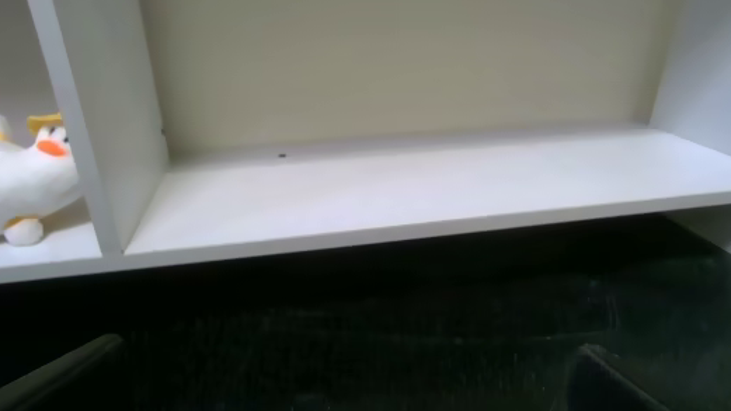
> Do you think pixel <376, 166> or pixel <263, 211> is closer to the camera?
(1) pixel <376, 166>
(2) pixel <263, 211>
(2)
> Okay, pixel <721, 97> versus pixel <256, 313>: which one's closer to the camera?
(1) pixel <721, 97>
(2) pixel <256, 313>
(2)
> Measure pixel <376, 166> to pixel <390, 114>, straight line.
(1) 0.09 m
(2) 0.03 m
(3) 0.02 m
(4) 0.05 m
(1)
